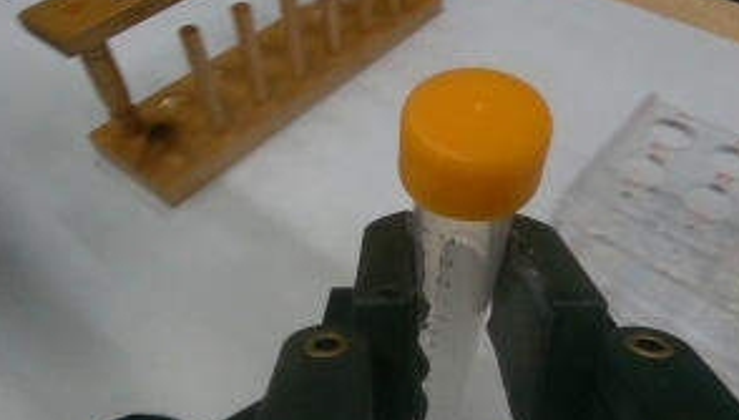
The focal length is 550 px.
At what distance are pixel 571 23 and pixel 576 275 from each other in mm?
353

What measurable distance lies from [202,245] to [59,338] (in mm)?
71

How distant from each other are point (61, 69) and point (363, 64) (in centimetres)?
19.6

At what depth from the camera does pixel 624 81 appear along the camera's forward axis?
0.337 m

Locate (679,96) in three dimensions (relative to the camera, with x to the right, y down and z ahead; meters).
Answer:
(0.191, -0.069, 0.326)

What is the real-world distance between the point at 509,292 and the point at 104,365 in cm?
19.8

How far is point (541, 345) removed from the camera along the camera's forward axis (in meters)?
0.074

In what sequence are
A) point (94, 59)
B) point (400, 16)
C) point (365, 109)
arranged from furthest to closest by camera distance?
point (400, 16), point (365, 109), point (94, 59)

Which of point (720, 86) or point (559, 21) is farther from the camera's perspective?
point (559, 21)

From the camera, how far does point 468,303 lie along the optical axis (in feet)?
0.289

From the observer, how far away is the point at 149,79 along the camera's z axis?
0.360 m

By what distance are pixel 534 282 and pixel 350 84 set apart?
28.4cm

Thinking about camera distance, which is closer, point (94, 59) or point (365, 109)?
point (94, 59)

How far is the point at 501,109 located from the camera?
0.061m

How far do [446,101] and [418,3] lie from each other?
0.339 m

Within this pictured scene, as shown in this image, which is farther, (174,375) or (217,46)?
(217,46)

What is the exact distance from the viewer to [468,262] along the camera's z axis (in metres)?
0.079

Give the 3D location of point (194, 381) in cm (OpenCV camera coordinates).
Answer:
(-7.0, 6.9, 22.1)

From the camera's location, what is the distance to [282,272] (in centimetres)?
25.3

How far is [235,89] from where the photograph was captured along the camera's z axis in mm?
318

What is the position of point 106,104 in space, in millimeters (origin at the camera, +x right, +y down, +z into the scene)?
(-130, -52, 281)

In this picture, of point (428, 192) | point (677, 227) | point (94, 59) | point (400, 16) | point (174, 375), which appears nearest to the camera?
point (428, 192)

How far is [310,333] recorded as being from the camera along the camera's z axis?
7.4 centimetres
